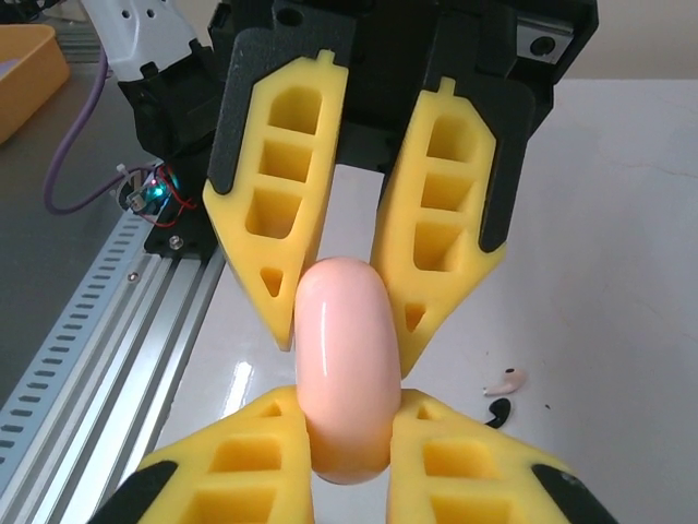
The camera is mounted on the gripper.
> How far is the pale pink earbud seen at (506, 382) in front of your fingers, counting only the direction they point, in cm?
17.3
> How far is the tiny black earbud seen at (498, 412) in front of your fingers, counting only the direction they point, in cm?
15.1
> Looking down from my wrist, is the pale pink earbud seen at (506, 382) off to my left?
no
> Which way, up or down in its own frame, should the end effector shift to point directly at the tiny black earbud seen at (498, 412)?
down
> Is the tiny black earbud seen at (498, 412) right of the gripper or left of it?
right
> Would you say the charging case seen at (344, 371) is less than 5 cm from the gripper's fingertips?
yes
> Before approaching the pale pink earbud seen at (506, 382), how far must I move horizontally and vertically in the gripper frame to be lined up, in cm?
right: 11.5, down: 14.7
